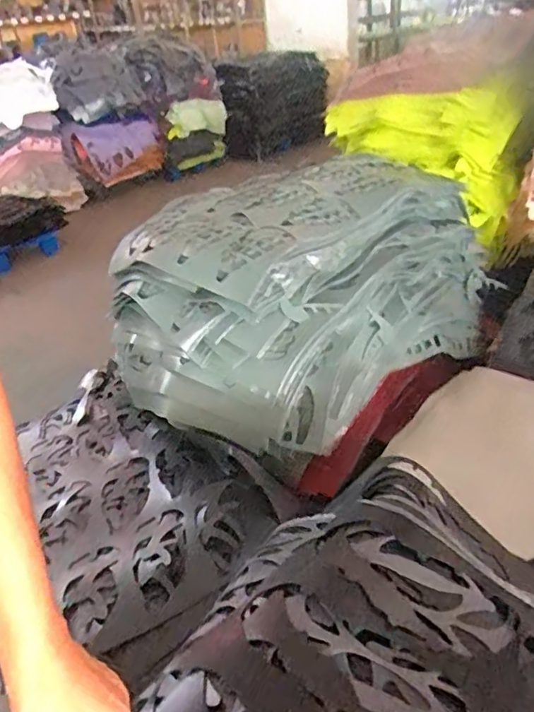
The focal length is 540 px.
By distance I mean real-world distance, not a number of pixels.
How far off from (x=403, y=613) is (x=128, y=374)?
3.320 ft

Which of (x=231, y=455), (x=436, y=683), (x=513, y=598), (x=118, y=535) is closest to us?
(x=436, y=683)

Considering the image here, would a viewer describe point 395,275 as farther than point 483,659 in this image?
Yes

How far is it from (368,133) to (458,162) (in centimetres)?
38.0

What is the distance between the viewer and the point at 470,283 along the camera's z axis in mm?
1570

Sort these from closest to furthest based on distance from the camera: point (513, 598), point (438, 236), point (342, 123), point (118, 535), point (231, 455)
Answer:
point (513, 598) → point (118, 535) → point (231, 455) → point (438, 236) → point (342, 123)

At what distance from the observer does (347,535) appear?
0.723 metres

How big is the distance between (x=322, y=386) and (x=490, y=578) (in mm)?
519

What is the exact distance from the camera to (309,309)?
110.6 centimetres

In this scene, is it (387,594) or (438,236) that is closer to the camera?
(387,594)

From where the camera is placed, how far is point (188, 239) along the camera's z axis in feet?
4.044

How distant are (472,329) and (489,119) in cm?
69.2

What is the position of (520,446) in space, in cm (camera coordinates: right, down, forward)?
(52.7, 18.9, 112.5)

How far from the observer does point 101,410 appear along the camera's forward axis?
59.18 inches

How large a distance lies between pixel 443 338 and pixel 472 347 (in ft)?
0.480

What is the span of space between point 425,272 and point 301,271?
15.34 inches

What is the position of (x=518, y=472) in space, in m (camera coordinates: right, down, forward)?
(0.499, 0.232, 1.074)

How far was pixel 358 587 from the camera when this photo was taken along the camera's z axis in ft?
2.126

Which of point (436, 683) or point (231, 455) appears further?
point (231, 455)

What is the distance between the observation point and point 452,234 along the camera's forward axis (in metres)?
1.384

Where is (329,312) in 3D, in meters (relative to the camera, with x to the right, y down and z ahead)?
(0.128, -0.089, 1.111)

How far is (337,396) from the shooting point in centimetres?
111.3

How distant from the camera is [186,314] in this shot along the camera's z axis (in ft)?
3.778
